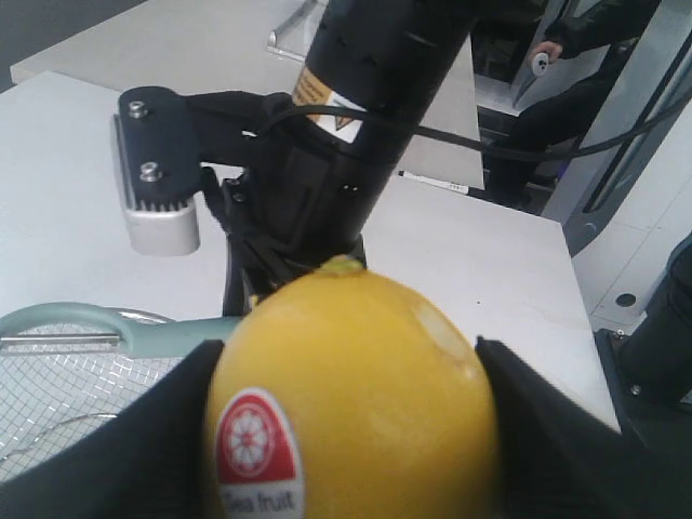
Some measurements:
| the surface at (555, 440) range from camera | 77 mm |
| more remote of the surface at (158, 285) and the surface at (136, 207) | The surface at (158, 285) |
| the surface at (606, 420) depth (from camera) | 472 mm |
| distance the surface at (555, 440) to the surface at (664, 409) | 504 mm |
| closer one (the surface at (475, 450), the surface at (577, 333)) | The surface at (475, 450) |
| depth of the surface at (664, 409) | 489 mm |
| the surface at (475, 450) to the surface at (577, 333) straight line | 521 mm |
